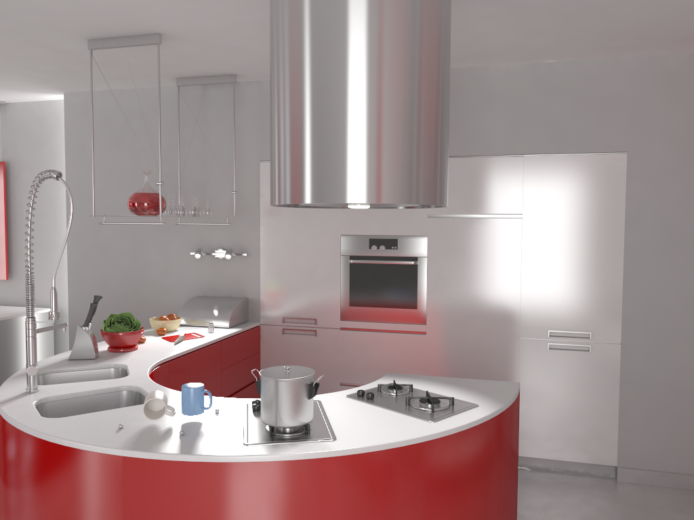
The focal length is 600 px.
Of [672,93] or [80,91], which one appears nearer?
[672,93]

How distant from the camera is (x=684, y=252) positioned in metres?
3.58

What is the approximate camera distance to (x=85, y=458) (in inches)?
75.5

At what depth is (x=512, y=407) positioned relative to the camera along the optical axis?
246 centimetres

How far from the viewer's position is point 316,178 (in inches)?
75.4

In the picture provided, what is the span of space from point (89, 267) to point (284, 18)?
3.39 metres

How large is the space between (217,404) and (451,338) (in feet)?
6.63

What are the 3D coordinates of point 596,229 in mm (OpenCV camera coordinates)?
(1538, -186, 3701)

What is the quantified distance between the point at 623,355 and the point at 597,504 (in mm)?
891

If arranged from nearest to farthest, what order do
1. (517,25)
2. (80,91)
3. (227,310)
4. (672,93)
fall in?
(517,25) → (672,93) → (227,310) → (80,91)

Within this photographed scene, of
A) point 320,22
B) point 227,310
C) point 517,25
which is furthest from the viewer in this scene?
point 227,310

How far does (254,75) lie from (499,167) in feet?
5.78

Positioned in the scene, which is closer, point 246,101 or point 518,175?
point 518,175

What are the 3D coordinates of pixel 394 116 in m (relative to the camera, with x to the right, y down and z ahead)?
(0.15, -0.45, 1.89)

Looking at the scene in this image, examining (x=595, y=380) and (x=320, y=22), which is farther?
(x=595, y=380)

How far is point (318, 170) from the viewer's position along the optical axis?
1910mm

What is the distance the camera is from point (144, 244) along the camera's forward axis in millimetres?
4558

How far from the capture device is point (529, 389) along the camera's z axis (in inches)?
152

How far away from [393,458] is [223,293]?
2695mm

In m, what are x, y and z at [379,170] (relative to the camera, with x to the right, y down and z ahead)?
(0.10, -0.28, 1.88)

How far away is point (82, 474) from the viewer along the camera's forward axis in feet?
6.33

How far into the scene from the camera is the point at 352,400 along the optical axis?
2.41 meters

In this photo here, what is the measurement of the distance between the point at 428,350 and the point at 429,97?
93.5 inches
